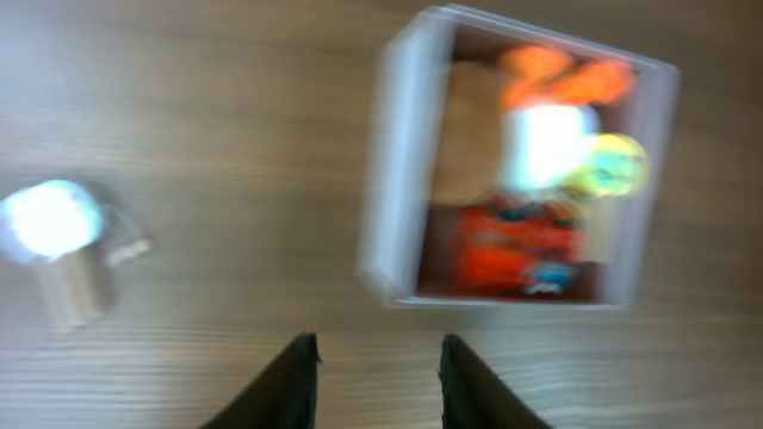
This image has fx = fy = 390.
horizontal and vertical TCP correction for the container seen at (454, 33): right 2 in and up 3 in
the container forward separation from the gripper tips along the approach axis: 9 in
